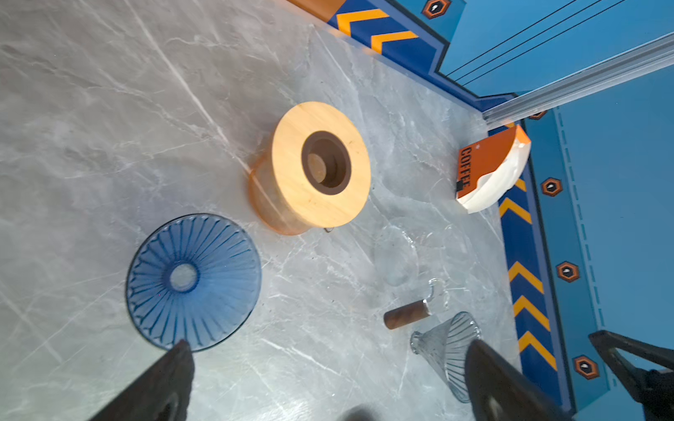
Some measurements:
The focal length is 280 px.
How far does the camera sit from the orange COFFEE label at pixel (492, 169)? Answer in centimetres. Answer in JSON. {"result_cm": 57.0}
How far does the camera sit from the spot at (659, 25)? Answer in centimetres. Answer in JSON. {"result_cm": 53.8}
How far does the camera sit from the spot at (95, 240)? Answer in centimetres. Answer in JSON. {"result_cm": 23.8}
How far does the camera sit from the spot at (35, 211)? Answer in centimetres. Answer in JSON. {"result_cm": 21.7}
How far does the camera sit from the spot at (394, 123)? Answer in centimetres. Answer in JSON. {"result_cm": 52.4}
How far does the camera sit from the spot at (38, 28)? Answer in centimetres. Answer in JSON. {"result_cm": 22.9}
